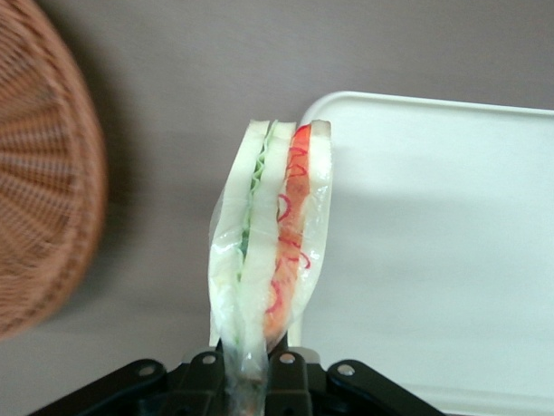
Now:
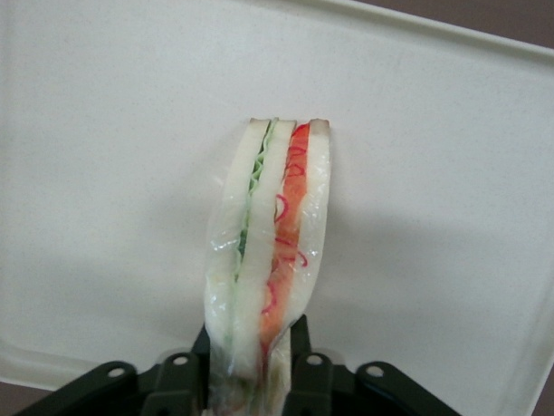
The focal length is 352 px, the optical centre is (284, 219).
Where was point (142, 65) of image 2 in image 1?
[412, 169]
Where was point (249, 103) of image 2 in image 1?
[490, 186]
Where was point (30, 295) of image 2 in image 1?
[320, 336]
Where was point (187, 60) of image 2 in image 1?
[446, 162]
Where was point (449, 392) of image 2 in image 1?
out of view
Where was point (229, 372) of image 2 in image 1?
moved
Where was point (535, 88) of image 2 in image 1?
out of view
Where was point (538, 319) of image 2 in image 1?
out of view
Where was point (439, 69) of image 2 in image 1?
out of view
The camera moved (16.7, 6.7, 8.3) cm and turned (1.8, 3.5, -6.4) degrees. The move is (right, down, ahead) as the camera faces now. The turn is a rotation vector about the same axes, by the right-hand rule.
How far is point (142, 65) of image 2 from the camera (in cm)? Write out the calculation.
In image 1: (412, 169)
Lens distortion: small
With the camera's turn undone = (412, 169) rotated by (-1.8, -3.5, 6.4) degrees = (392, 194)
Shift in x = 392 - 142 = 250 px
Pixels from centre = 392 - 284 = 108 px
Depth = (focal length * move right - pixels from centre * move ahead) / shift = (352 * 16.7 - 108 * 8.3) / 250 = (5878.4 - 896.4) / 250 = 4982 / 250 = 19.9 cm
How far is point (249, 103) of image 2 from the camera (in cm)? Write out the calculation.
In image 1: (490, 186)
Lens distortion: small
With the camera's turn undone = (490, 186) rotated by (-1.8, -3.5, 6.4) degrees = (464, 219)
Shift in x = 464 - 249 = 215 px
Pixels from centre = 464 - 284 = 180 px
Depth = (focal length * move right - pixels from centre * move ahead) / shift = (352 * 16.7 - 180 * 8.3) / 215 = (5878.4 - 1494) / 215 = 4384.4 / 215 = 20.4 cm
